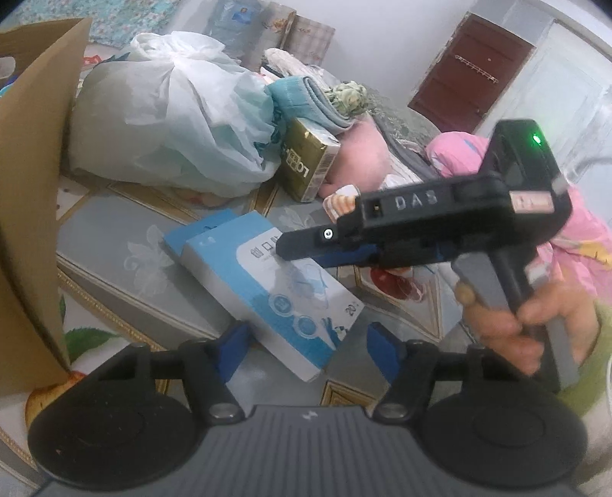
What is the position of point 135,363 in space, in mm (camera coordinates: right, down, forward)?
(-57, 33, 79)

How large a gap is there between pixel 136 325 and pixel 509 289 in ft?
0.709

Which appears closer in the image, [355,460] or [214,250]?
[355,460]

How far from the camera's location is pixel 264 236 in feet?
0.603

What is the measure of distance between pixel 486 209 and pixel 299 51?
6.194ft

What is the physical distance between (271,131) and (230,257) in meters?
0.135

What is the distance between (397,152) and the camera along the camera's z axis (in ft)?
1.543

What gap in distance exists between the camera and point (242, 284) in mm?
153

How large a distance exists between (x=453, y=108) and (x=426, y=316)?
279.2 cm

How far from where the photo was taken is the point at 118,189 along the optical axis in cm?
18.4

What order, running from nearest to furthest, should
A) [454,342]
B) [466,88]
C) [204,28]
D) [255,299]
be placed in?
[255,299], [454,342], [204,28], [466,88]

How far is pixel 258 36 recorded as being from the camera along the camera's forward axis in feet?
4.200

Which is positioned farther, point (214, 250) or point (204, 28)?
point (204, 28)

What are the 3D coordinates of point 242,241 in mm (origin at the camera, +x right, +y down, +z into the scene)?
(-39, -14, 172)

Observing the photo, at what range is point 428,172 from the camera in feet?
1.741

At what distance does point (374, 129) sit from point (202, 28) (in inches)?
63.84

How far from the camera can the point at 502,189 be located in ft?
0.367

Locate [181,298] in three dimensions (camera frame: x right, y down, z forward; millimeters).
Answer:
(-75, 21, 160)

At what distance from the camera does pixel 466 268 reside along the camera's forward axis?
158mm

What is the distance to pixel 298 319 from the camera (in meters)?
0.154

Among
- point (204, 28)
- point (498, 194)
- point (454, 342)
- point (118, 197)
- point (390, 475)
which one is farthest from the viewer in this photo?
point (204, 28)

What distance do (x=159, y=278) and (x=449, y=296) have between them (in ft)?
0.951
